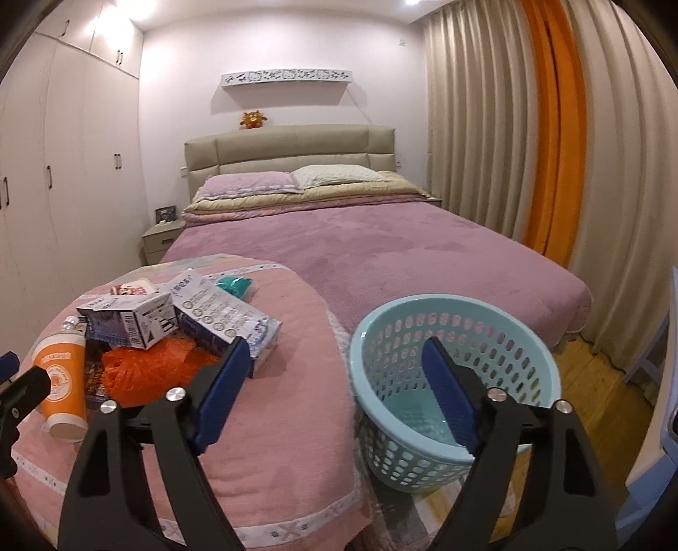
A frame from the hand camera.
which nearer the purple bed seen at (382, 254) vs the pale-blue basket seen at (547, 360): pale-blue basket
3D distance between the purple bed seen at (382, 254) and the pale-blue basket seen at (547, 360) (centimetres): 73
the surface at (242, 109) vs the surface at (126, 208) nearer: surface at (126, 208)
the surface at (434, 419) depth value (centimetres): 37
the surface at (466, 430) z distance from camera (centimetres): 6
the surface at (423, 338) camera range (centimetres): 38
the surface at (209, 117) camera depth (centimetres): 171
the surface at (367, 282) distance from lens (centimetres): 76
